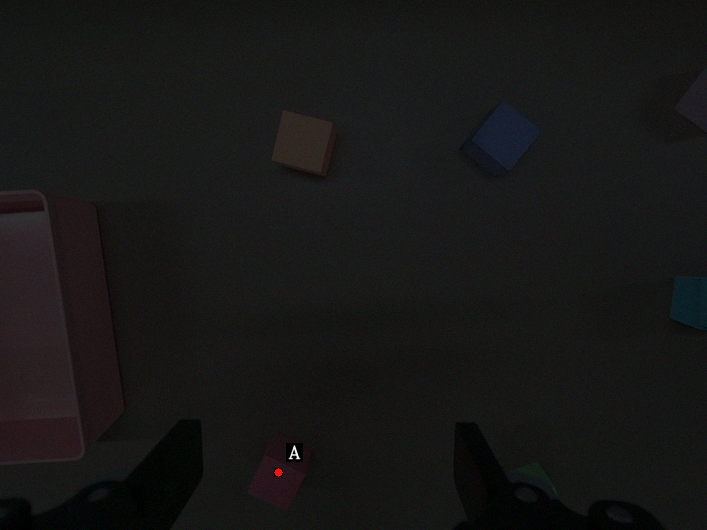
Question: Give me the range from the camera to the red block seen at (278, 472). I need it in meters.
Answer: 0.552

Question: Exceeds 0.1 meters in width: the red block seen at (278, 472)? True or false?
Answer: false

